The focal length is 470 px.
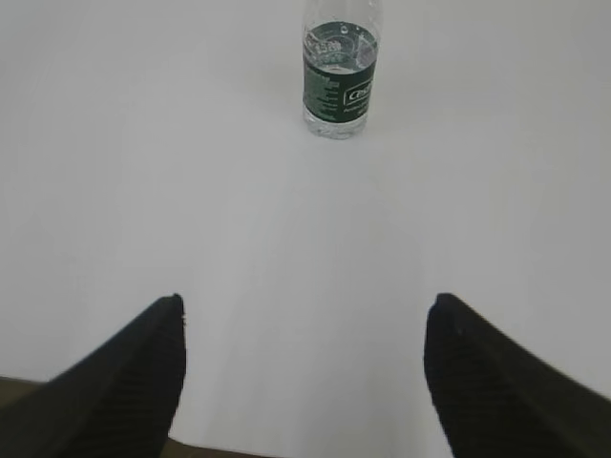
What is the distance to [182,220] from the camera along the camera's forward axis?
0.38 meters

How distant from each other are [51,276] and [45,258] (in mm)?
17

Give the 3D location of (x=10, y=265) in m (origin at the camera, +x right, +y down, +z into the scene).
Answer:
(-0.227, 0.041, 0.360)

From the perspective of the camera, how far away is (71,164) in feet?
1.33

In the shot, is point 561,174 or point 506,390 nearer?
point 506,390

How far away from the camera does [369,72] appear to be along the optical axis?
1.190 ft

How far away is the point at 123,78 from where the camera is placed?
1.496 feet

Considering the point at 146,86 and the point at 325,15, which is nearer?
the point at 325,15

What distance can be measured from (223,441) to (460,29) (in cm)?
44.1

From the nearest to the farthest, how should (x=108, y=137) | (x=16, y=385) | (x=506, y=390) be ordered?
1. (x=506, y=390)
2. (x=16, y=385)
3. (x=108, y=137)

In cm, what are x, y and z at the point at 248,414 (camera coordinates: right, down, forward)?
(-3.9, 13.2, 30.7)

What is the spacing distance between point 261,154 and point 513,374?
34.8 cm

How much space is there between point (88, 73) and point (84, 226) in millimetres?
171

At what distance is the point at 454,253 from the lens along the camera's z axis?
1.192 ft

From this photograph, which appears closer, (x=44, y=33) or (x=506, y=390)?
(x=506, y=390)

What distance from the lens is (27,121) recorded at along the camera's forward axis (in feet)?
1.41

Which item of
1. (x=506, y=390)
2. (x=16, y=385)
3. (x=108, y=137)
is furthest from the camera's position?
(x=108, y=137)

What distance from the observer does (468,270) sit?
35.6cm

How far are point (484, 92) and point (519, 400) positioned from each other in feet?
1.38

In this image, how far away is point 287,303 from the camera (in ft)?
1.13

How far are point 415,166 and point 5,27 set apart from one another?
1.462ft

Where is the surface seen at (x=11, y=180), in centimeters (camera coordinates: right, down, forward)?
(-24.9, -2.6, 39.8)

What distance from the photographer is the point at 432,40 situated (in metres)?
0.48
